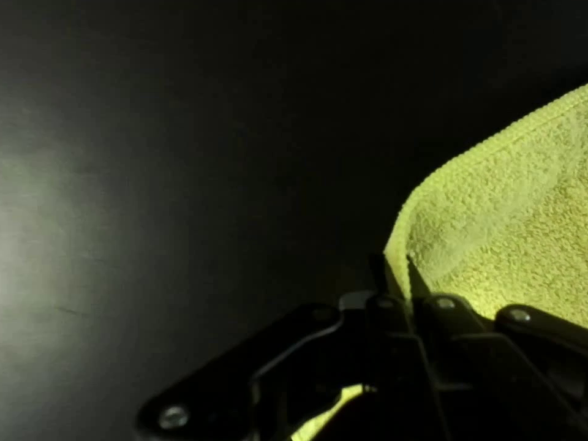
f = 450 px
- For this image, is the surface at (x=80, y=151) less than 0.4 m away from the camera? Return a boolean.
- True
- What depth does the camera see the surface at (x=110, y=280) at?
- Approx. 0.208 m.
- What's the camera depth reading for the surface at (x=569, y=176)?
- Approx. 0.191 m.
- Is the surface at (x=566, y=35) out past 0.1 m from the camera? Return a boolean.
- True
